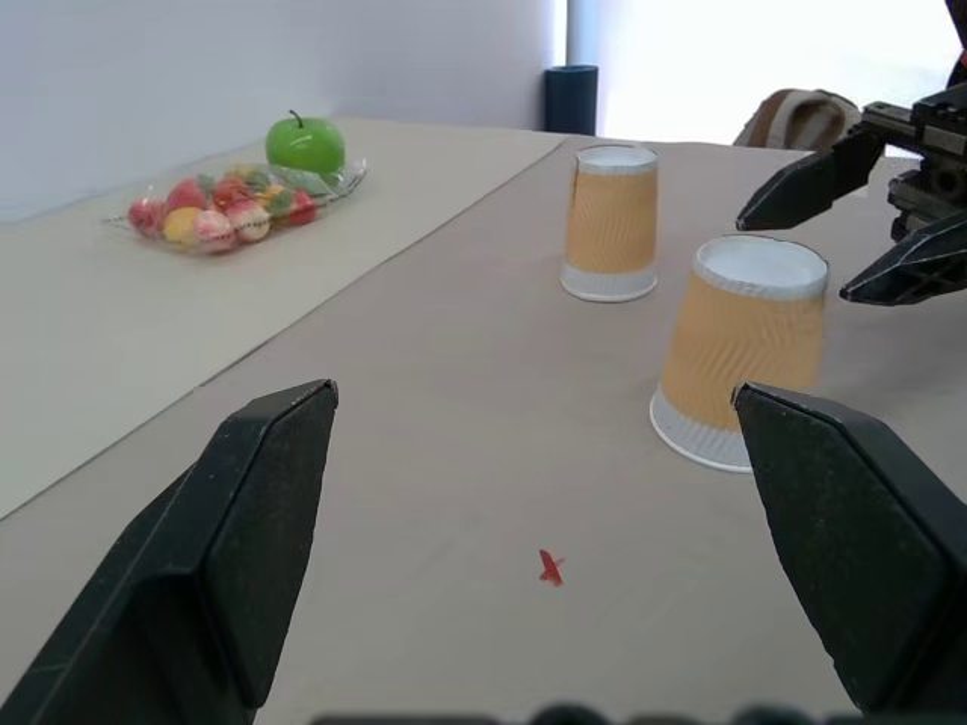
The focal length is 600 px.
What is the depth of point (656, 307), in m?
0.381
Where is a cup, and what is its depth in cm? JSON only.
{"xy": [750, 313], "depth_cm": 23.1}
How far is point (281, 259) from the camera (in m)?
0.475
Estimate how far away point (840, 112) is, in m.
1.186
